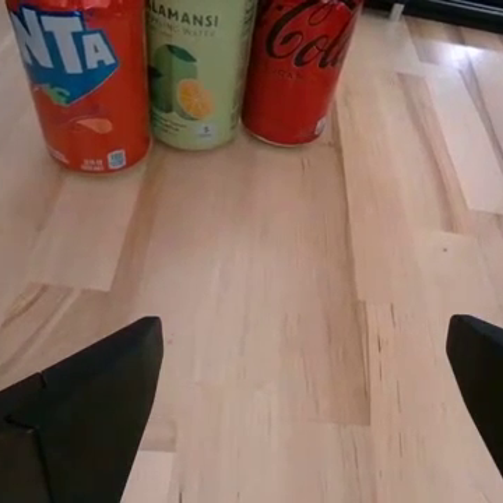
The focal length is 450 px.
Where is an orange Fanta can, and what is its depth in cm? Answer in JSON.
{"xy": [80, 35], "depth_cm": 21.4}
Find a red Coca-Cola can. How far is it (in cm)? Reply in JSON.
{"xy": [303, 27], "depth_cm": 26.4}
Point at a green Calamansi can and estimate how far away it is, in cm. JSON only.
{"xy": [197, 30], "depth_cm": 24.6}
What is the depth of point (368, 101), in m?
0.40
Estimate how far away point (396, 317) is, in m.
0.26
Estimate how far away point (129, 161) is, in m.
0.29
